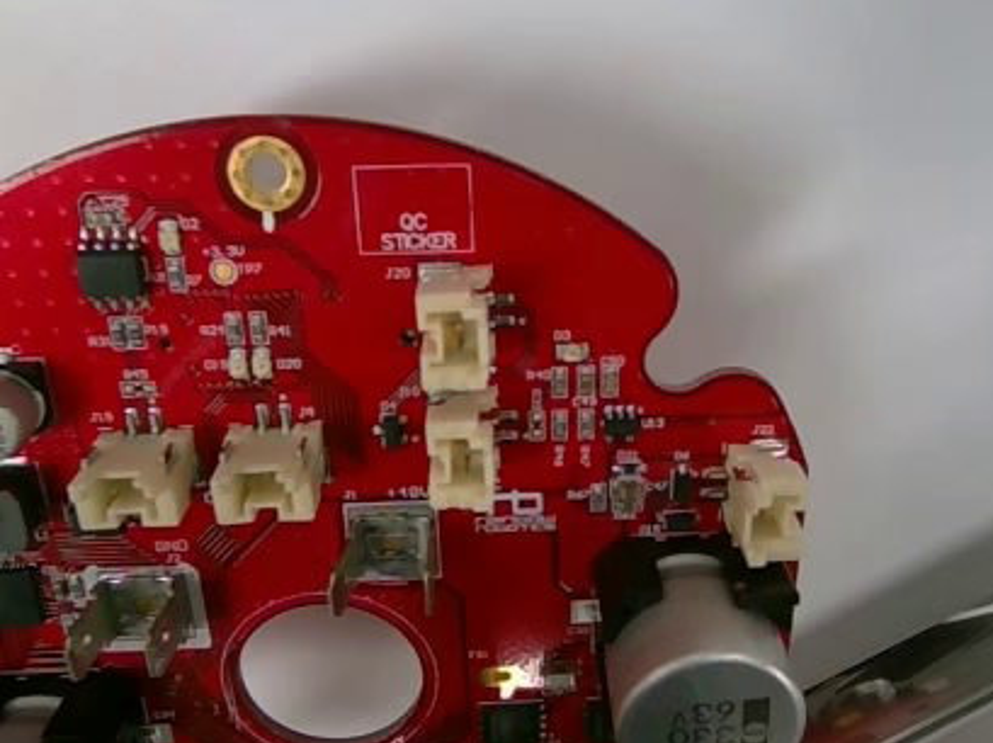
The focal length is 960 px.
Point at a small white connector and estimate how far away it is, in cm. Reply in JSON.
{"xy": [763, 508], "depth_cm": 9.1}
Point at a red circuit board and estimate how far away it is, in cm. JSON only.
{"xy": [576, 307], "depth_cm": 9.0}
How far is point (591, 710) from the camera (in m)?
0.105
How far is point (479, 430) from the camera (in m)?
0.086
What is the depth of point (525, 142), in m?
0.100
